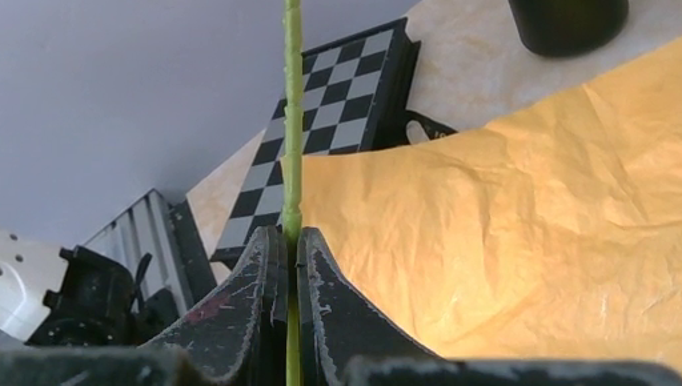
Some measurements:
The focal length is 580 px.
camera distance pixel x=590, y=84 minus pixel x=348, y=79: -0.14 metres
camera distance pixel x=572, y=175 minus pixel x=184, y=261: -0.22 metres
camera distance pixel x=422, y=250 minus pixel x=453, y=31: -0.21 metres
